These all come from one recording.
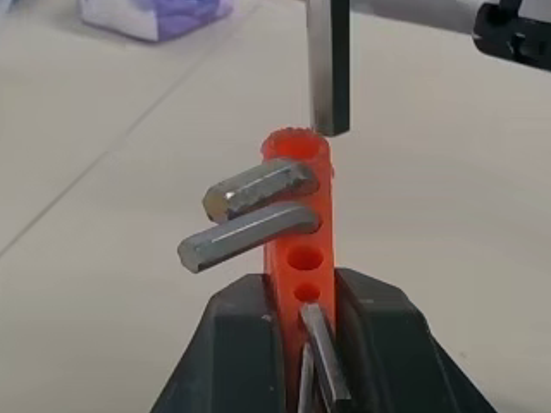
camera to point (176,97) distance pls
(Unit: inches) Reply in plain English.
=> From the viewpoint of this photo, point (176,97) is 20.4 inches away.
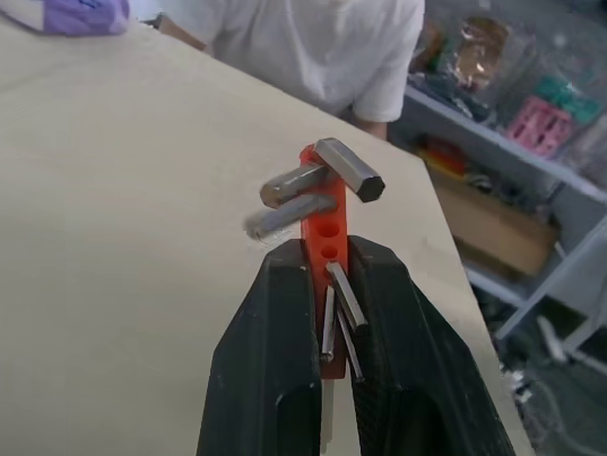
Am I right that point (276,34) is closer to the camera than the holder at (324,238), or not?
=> no
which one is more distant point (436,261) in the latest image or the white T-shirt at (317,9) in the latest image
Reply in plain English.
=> Measured from the camera, the farther of point (436,261) in the latest image and the white T-shirt at (317,9) in the latest image is the white T-shirt at (317,9) in the latest image.
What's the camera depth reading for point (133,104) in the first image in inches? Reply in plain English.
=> Point (133,104) in the first image appears at a camera distance of 19.8 inches.
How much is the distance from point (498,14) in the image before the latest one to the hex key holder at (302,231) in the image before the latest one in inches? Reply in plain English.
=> The estimated distance from the hex key holder at (302,231) in the image before the latest one to point (498,14) in the image before the latest one is 2.9 inches.
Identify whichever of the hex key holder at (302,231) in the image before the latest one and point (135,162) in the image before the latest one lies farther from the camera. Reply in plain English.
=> Checking the hex key holder at (302,231) in the image before the latest one against point (135,162) in the image before the latest one, the farther from the camera turns out to be point (135,162) in the image before the latest one.
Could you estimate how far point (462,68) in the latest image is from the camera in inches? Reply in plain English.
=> Point (462,68) in the latest image is at a depth of 50.0 inches.
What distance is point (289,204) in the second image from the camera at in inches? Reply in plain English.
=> The camera is separated from point (289,204) in the second image by 3.4 inches.
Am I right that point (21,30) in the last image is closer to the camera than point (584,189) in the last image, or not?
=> yes
